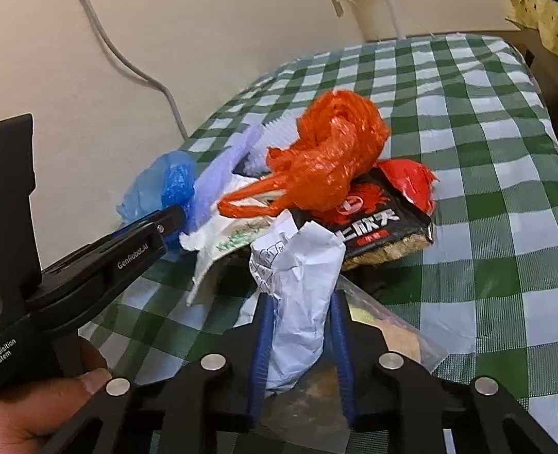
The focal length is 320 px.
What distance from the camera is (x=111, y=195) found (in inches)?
14.42

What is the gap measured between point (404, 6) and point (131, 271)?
60.34 inches

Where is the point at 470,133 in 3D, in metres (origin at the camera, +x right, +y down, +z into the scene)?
(0.163, -0.081, 0.228)

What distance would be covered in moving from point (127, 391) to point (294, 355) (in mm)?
61

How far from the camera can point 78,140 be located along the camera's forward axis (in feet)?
1.05

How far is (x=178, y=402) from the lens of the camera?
0.06 m

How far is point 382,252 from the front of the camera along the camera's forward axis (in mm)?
149

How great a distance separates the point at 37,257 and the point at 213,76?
493 millimetres

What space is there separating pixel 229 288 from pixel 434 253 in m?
0.15

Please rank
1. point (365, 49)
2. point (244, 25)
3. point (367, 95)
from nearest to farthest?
1. point (367, 95)
2. point (365, 49)
3. point (244, 25)

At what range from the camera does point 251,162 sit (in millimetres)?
316

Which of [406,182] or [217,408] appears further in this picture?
[406,182]

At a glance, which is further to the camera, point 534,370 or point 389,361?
point 534,370

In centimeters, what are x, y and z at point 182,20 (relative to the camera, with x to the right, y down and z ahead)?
(-16.8, -34.4, 43.2)

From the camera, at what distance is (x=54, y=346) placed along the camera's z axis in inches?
3.79

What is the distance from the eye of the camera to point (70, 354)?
105 mm

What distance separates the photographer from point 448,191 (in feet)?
0.67

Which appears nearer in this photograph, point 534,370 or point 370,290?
point 534,370

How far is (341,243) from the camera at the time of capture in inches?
4.94

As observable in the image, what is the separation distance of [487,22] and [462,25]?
12.9 cm

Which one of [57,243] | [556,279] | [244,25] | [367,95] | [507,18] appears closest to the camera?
[556,279]

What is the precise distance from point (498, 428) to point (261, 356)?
6.7cm

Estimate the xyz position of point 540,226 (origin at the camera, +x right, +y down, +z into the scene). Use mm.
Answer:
(157, 0, 143)
